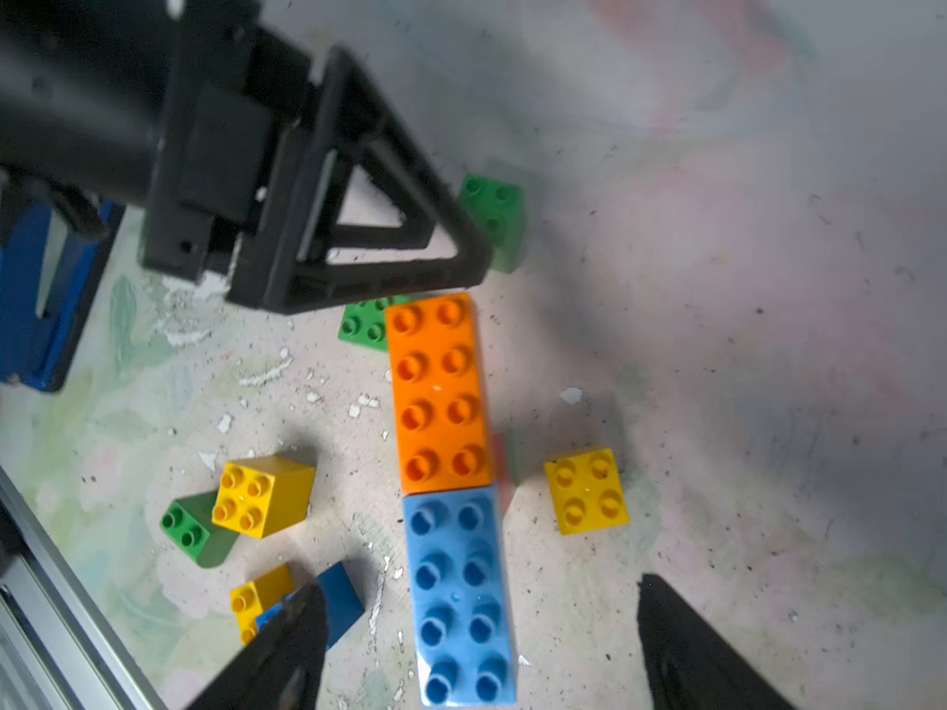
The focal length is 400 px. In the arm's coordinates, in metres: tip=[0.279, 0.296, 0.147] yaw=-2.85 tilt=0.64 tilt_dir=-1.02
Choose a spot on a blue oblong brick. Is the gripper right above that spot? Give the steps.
Blue oblong brick: pixel (461, 596)
Spot straight below the gripper: (496, 552)
Error right in the picture: about -0.011 m
Error up in the picture: about -0.013 m
Picture right, in the arm's axes = (cos(yaw), sin(yaw)) = (cos(-2.85), sin(-2.85)) = (-0.958, -0.287)
Picture up, in the arm's axes = (-sin(yaw), cos(yaw)) = (0.287, -0.958)
Move = error right * picture right + error up * picture up = -0.011 * (-0.958, -0.287) + (-0.013) * (0.287, -0.958) = (0.007, 0.016) m
Goal = tip + move = (0.279, 0.296) + (0.007, 0.016) = (0.286, 0.312) m
Distance to move = sqrt(0.007^2 + 0.016^2) = 0.017 m
Lined up (within 0.02 m)? 0.017 < 0.02, so yes
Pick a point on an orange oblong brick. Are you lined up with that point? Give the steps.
Orange oblong brick: pixel (440, 394)
Spot straight below the gripper: (496, 552)
Error right in the picture: about -0.019 m
Error up in the picture: about 0.048 m
Picture right, in the arm's axes = (cos(yaw), sin(yaw)) = (cos(-2.85), sin(-2.85)) = (-0.958, -0.287)
Picture up, in the arm's axes = (-sin(yaw), cos(yaw)) = (0.287, -0.958)
Move = error right * picture right + error up * picture up = -0.019 * (-0.958, -0.287) + 0.048 * (0.287, -0.958) = (0.032, -0.041) m
Goal = tip + move = (0.279, 0.296) + (0.032, -0.041) = (0.311, 0.255) m
Distance to move = sqrt(0.032^2 + (-0.041)^2) = 0.052 m
Lined up (within 0.02 m)? 0.052 >= 0.02, so no
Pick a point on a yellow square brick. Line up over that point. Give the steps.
Yellow square brick: pixel (588, 492)
Spot straight below the gripper: (496, 552)
Error right in the picture: about 0.034 m
Error up in the picture: about 0.011 m
Picture right, in the arm's axes = (cos(yaw), sin(yaw)) = (cos(-2.85), sin(-2.85)) = (-0.958, -0.287)
Picture up, in the arm's axes = (-sin(yaw), cos(yaw)) = (0.287, -0.958)
Move = error right * picture right + error up * picture up = 0.034 * (-0.958, -0.287) + 0.011 * (0.287, -0.958) = (-0.029, -0.020) m
Goal = tip + move = (0.279, 0.296) + (-0.029, -0.020) = (0.250, 0.276) m
Distance to move = sqrt((-0.029)^2 + (-0.020)^2) = 0.035 m
Lined up before moving (within 0.02 m)? 0.035 >= 0.02, so no
